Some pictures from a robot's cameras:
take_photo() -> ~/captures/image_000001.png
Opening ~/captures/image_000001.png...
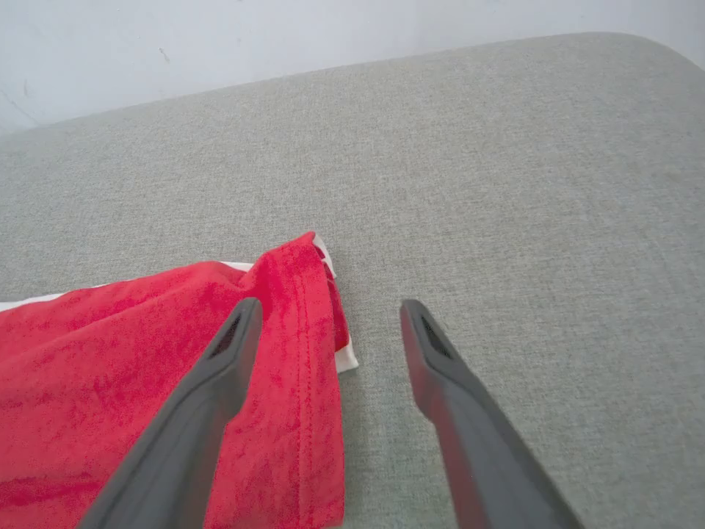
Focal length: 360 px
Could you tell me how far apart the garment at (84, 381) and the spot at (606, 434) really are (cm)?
21.9 cm
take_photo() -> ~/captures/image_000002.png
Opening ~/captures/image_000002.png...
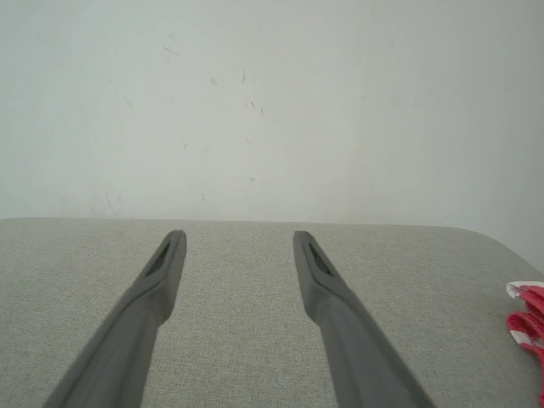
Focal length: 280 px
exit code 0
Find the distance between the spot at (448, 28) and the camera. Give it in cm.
51.3 cm
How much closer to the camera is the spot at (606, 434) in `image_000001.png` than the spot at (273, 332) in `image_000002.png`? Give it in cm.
13.0 cm
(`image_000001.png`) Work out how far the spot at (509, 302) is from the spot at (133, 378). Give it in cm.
17.8 cm
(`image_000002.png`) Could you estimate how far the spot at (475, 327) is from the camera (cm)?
30.1 cm
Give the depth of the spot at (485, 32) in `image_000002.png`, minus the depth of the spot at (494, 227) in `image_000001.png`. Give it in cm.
30.2 cm
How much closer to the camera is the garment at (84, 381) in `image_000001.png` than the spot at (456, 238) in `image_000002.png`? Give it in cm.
34.7 cm
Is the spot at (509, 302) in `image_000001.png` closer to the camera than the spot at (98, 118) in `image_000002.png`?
Yes
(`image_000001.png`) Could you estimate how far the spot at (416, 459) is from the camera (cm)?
15.0 cm
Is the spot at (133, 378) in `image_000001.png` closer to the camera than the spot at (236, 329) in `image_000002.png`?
Yes
